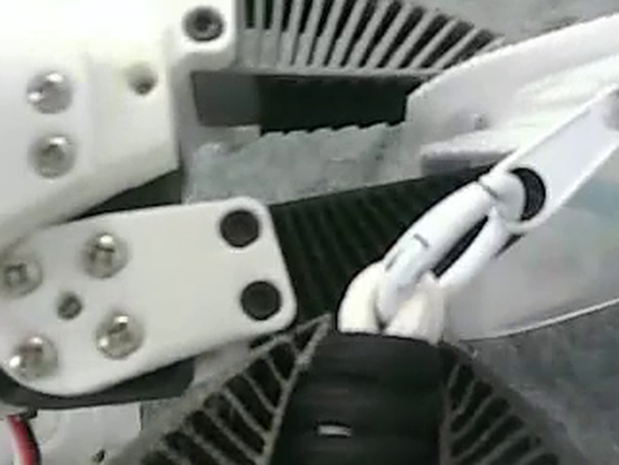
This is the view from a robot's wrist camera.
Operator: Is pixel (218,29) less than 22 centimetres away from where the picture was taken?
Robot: Yes
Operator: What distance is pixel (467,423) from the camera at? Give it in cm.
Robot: 11.0 centimetres
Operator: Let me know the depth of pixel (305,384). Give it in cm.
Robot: 11.6 centimetres
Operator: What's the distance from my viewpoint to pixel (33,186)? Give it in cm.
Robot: 13.9 centimetres
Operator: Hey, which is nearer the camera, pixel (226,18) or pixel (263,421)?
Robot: Pixel (263,421)
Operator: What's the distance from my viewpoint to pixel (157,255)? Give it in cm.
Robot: 14.6 centimetres
